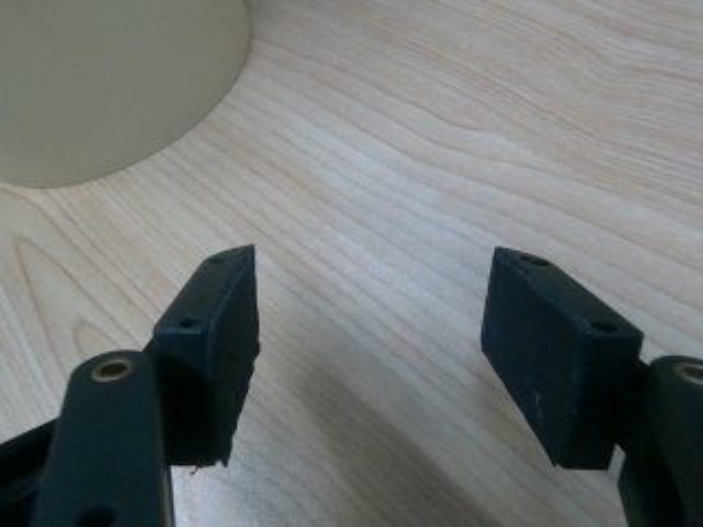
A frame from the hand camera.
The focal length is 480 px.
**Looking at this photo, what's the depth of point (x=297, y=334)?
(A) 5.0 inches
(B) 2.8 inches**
(A) 5.0 inches

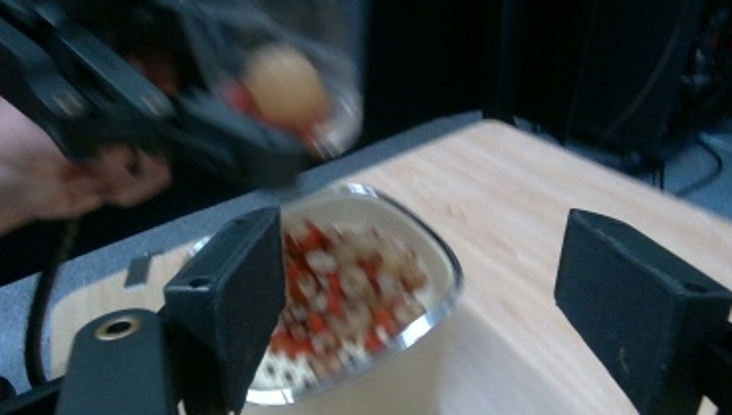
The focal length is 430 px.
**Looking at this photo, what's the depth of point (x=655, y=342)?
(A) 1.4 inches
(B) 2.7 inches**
(B) 2.7 inches

